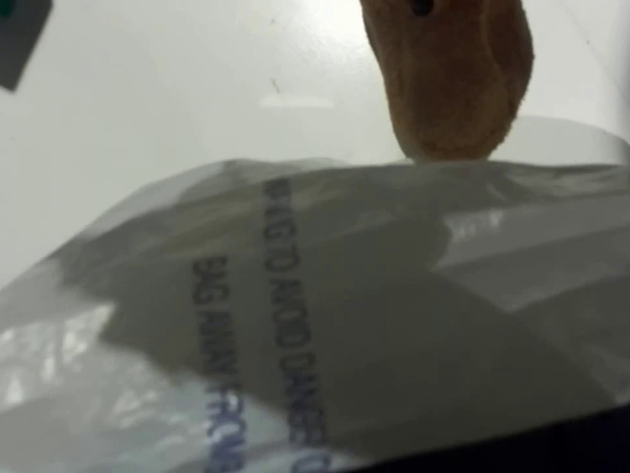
- I need to know if pixel (562, 61) is closer than 10 centimetres to the camera.
- No
- From the camera's viewpoint, is pixel (514, 35) closer in than pixel (16, 152)?
- Yes
- Which of the two, pixel (27, 258) or pixel (157, 72), is further from the camera?
- Pixel (27, 258)
- Need depth of pixel (235, 123) from the camera. A rough figure will do. Spell it out.
- Eighteen centimetres
- Estimate depth: pixel (58, 102). A rough figure will do. Spell it out.
- Eighteen centimetres
